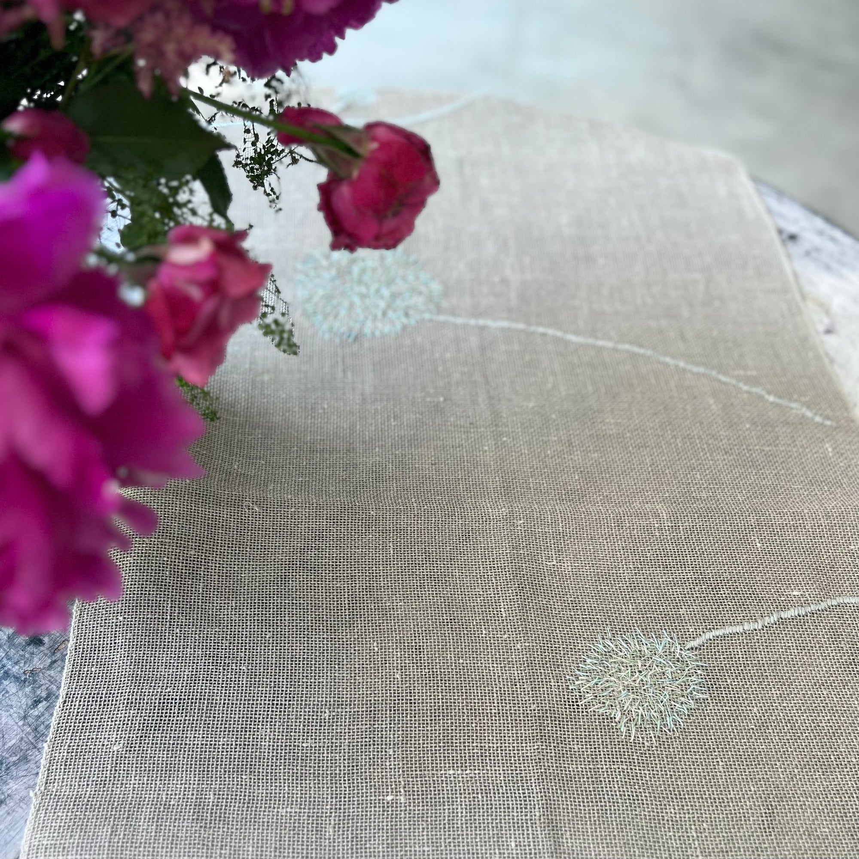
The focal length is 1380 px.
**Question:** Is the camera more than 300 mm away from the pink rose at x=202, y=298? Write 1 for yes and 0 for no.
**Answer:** 1

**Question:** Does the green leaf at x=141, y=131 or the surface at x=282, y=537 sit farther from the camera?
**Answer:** The surface at x=282, y=537

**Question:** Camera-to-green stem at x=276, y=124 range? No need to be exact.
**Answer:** 460 mm

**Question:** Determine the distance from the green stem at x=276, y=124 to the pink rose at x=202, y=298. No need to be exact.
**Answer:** 86 mm

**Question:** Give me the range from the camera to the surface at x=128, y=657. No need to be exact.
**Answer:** 560 mm

